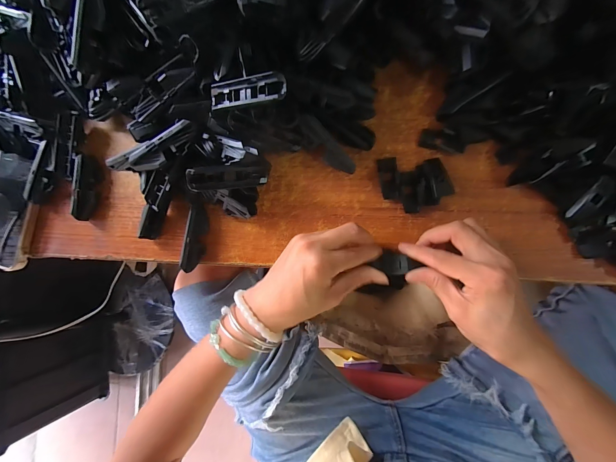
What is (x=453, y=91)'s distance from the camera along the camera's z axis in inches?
10.48

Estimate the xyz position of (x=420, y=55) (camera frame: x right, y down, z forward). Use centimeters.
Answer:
(10.2, -16.1, 25.9)

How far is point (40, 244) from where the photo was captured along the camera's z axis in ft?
1.113

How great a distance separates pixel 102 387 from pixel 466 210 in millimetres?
1152

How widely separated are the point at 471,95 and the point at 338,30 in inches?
5.26

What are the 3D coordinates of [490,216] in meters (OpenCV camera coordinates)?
(0.176, -0.014, 0.274)

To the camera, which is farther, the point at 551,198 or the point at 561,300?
the point at 561,300

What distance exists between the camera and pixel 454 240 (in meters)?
0.244

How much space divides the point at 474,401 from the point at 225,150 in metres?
0.435

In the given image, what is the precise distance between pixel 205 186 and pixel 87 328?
44.11 inches

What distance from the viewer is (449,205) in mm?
279

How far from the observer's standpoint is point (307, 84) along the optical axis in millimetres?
258

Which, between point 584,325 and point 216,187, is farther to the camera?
point 584,325

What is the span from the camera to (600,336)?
32.9 cm

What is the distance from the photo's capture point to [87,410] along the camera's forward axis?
37.49 inches

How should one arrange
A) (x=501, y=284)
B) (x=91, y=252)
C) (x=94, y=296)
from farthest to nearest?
(x=94, y=296) → (x=91, y=252) → (x=501, y=284)

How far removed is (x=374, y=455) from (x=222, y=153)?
1.290 feet

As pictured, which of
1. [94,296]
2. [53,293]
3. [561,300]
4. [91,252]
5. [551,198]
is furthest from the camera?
[94,296]

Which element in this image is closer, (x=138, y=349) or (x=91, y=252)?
(x=91, y=252)

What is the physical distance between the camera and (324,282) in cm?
23.1

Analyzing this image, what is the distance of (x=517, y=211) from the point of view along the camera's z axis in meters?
0.271

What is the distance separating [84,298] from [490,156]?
1.194 metres

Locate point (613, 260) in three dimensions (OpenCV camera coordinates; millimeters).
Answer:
(277, 27, 258)
